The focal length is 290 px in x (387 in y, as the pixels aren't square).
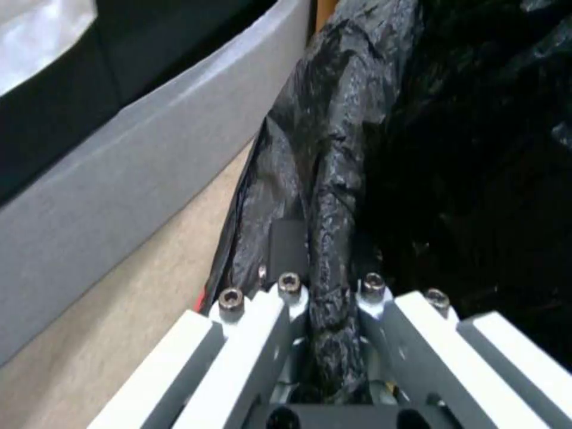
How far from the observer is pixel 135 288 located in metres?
0.496

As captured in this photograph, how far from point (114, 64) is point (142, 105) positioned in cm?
6.6

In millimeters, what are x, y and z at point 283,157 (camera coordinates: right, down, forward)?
(-1, -21, 143)

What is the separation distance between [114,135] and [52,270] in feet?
0.568

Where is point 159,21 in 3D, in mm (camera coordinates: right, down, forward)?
(-197, -224, 451)

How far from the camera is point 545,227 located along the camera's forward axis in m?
0.184

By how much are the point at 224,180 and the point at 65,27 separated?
36.7cm

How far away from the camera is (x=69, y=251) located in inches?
17.05

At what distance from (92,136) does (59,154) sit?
48mm

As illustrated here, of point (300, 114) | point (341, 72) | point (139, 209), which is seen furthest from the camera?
point (139, 209)

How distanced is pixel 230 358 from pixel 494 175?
0.670ft

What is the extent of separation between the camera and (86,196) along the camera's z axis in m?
0.426

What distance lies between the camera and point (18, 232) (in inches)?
14.56

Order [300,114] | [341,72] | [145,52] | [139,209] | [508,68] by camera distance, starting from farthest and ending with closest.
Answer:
[139,209] > [145,52] > [508,68] > [300,114] > [341,72]

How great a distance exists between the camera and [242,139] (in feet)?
2.237

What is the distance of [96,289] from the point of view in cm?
49.0

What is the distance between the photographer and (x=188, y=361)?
0.071 metres

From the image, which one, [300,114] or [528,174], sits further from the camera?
[528,174]

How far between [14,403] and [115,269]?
0.182 m

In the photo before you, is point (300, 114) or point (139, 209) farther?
point (139, 209)

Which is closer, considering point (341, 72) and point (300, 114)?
point (341, 72)

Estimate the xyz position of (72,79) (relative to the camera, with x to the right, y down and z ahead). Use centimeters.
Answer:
(-27.1, -12.7, 36.7)

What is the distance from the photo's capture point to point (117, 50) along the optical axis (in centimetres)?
40.9
